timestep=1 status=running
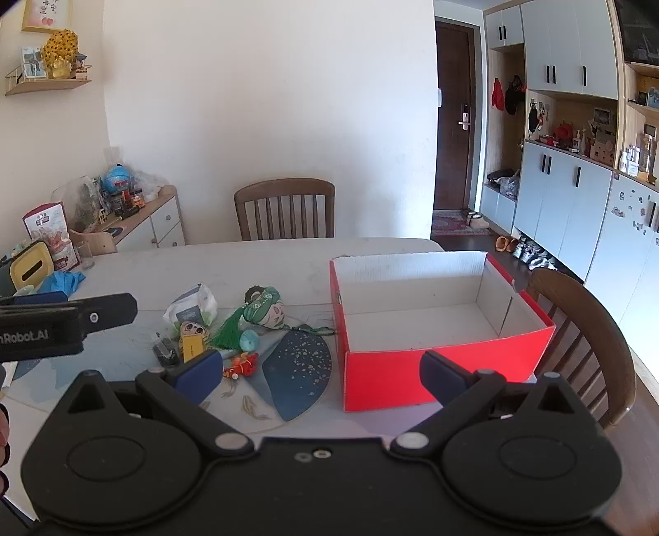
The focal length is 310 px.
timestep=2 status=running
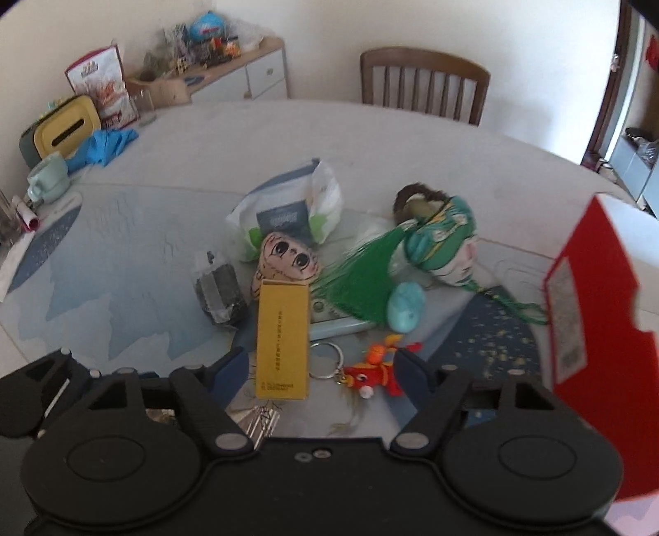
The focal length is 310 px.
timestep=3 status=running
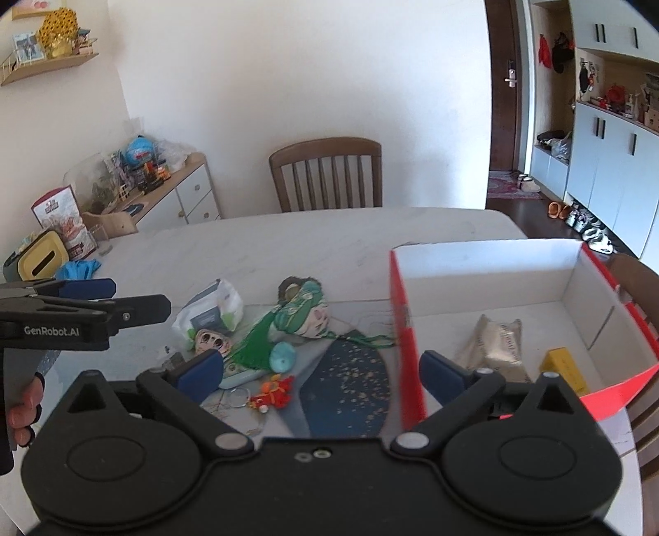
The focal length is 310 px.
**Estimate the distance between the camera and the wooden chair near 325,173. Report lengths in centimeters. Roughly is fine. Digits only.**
124

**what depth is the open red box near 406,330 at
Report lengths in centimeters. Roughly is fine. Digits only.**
26

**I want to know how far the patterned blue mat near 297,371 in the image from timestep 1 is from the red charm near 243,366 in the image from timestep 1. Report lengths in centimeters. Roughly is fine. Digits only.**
8

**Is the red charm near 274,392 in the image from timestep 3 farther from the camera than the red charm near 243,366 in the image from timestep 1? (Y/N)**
N.

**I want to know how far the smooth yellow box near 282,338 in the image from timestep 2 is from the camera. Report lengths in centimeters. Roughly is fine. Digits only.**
19

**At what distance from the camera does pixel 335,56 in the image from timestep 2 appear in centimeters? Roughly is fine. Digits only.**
94

